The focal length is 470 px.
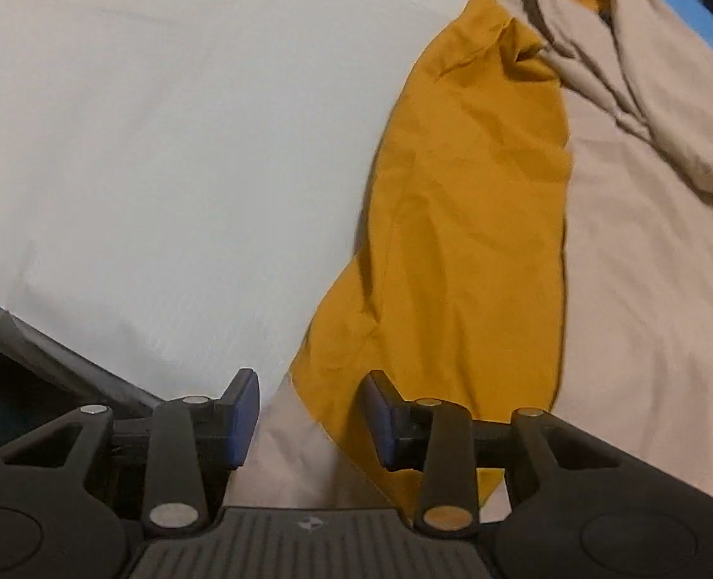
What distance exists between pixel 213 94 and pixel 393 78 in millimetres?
117

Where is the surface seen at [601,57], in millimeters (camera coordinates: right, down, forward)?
(238, -213, 357)

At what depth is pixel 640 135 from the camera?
333 mm

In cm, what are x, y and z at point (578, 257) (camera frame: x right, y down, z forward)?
(11.6, -1.5, 22.3)

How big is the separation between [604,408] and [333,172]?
17.9 centimetres

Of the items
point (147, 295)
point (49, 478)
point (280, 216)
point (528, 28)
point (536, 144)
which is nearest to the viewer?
point (49, 478)

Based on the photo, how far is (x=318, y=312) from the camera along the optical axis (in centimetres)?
20.2

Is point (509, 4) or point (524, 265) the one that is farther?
point (509, 4)

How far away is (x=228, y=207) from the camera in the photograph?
0.21 m

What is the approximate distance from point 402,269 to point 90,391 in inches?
6.21

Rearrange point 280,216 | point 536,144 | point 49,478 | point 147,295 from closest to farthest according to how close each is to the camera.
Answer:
point 49,478 → point 147,295 → point 280,216 → point 536,144

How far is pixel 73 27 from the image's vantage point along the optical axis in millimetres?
238

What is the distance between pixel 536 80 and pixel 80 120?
12.12 inches

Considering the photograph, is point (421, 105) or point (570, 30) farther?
point (570, 30)

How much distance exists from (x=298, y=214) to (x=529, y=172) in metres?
0.14

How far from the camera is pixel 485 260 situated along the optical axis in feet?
0.69

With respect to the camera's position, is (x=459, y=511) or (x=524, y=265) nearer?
(x=459, y=511)

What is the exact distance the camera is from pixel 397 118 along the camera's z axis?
0.24 metres

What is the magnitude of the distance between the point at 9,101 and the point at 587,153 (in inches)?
14.67

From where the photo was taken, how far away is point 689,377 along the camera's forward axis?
0.20 meters

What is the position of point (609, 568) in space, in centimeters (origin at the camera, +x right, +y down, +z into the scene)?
(3.5, 3.7, 4.8)

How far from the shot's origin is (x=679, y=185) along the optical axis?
32.3 cm

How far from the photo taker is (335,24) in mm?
293
